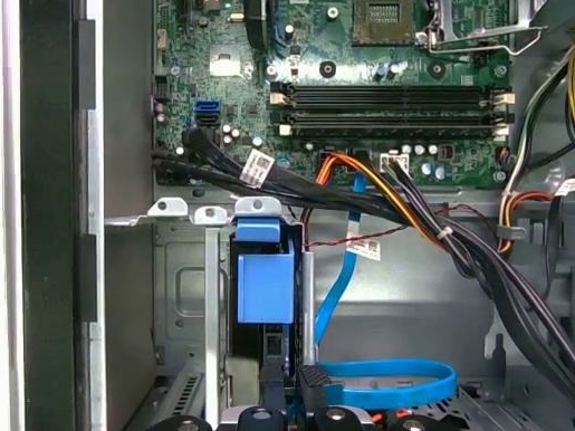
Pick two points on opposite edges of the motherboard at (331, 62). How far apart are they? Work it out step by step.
Actual size ≈ 24.4 cm
Edge pixels: (157, 61), (510, 65)
Size in the image = √((510 − 157)² + (65 − 61)²) = 353 px
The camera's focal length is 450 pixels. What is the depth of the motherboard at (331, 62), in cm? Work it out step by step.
Depth = focal length × actual size ÷ size in the image = 450 × 24.4 ÷ 353 = 31.1 cm
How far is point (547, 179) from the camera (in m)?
0.31
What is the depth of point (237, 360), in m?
0.17
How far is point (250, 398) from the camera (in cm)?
17.4
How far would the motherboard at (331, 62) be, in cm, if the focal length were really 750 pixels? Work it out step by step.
Depth = focal length × actual size ÷ size in the image = 750 × 24.4 ÷ 353 = 51.8 cm
